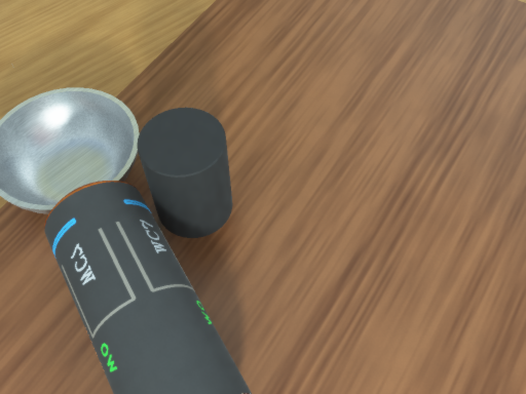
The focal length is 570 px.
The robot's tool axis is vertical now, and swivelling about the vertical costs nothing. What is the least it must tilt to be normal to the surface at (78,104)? 66 degrees
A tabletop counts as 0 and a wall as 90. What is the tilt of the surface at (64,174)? 0 degrees
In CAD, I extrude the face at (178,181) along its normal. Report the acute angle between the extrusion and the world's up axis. 88 degrees
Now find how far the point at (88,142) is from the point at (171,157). 4.1 in
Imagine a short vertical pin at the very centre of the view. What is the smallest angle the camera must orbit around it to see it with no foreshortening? 57 degrees
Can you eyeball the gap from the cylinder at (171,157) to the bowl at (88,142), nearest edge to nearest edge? 0.5 in
